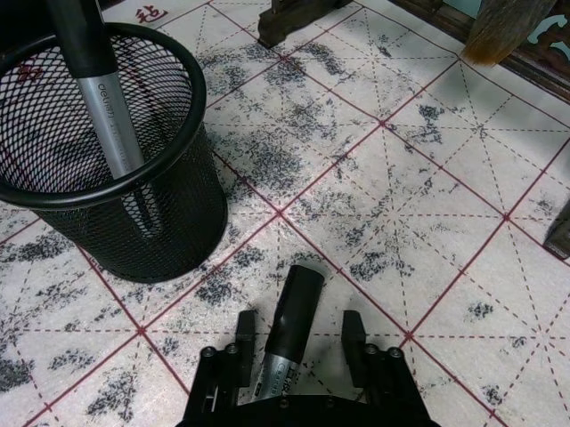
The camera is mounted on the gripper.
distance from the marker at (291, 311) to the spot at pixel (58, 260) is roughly 13.8 centimetres
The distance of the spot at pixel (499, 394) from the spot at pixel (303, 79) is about 23.3 centimetres.
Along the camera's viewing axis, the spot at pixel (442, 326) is 18.6 centimetres out.
